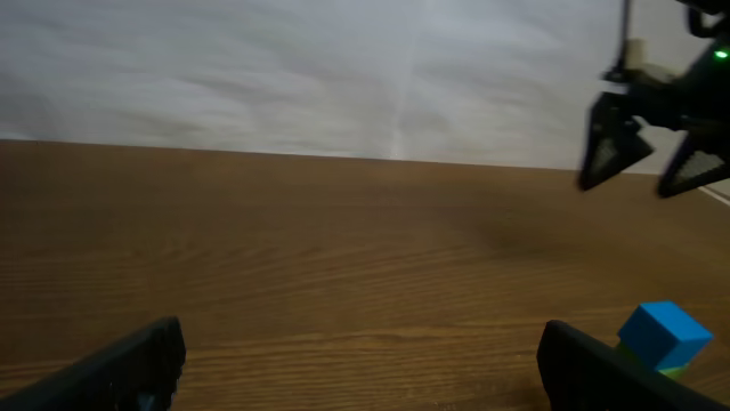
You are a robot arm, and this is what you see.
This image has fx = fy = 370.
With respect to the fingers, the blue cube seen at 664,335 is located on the right.
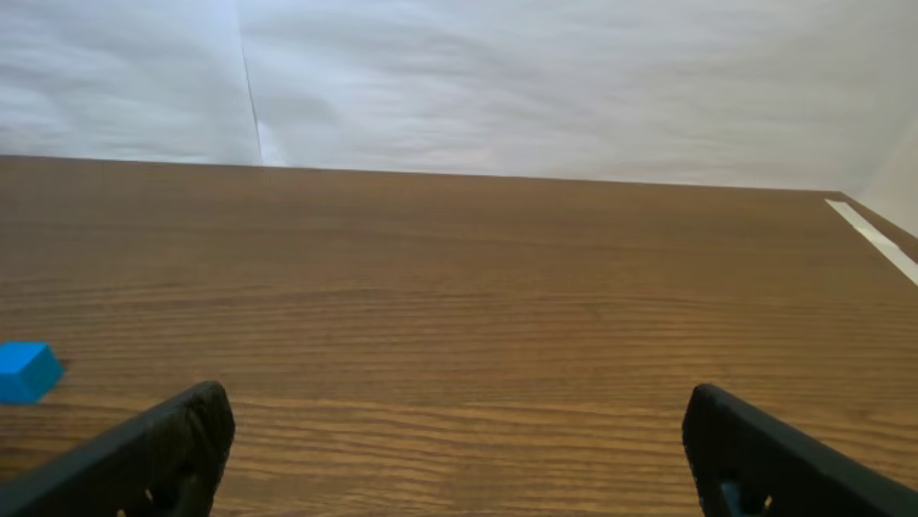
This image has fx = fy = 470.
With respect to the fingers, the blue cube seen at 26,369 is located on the left.
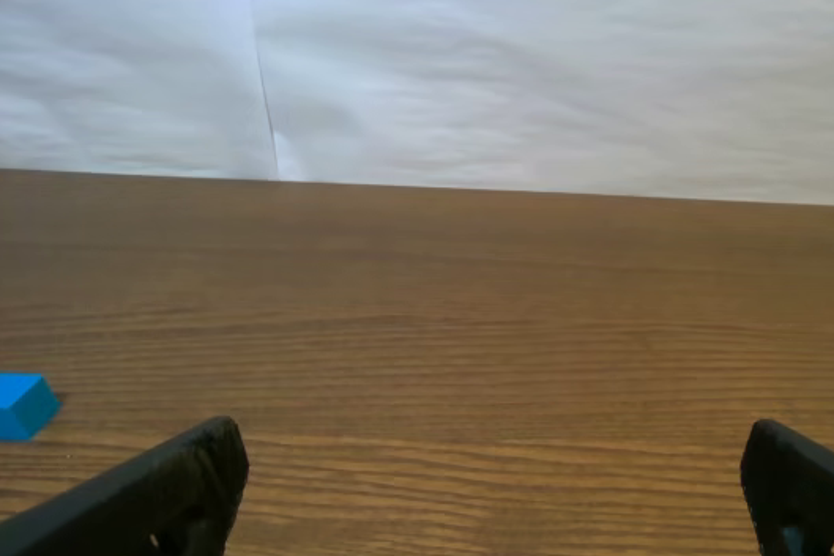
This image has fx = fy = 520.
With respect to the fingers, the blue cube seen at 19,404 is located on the left.
